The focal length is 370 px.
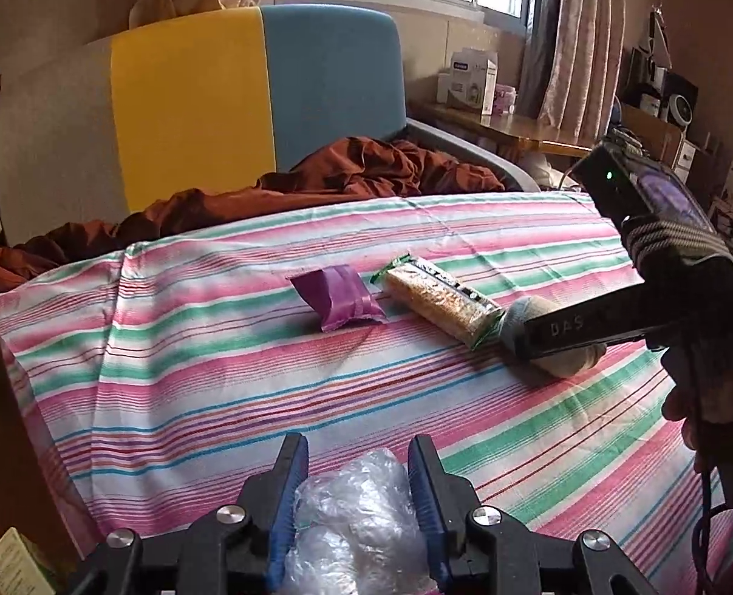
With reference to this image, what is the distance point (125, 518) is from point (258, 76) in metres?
0.906

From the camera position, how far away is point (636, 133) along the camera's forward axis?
155.7 centimetres

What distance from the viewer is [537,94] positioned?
137.8 cm

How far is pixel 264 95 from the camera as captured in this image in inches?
30.82

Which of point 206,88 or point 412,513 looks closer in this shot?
point 412,513

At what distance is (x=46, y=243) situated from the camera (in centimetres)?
39.9

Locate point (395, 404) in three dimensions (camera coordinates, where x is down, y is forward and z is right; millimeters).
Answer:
(65, 221, 18)

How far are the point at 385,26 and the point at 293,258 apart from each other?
2.892ft

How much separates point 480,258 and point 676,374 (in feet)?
0.830

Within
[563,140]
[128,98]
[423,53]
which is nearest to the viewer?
[128,98]

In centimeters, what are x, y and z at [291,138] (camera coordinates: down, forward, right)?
(-40.0, 85.6, -18.1)

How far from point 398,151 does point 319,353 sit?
0.519 m

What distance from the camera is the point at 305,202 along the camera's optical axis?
1.475ft

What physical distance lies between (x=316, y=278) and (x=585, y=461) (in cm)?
22.3

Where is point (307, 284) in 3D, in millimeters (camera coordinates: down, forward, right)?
(-10, 271, -43)

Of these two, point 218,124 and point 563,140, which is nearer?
point 218,124

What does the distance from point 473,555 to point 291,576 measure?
4.1 cm

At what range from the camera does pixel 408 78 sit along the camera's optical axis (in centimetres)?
120.9

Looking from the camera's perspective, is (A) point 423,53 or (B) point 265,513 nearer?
(B) point 265,513

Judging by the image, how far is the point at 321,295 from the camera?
0.264 meters

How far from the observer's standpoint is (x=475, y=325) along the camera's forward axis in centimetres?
26.5

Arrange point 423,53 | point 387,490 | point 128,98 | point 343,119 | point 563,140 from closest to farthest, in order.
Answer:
point 387,490
point 128,98
point 343,119
point 563,140
point 423,53

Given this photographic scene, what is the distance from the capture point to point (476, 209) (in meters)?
0.478
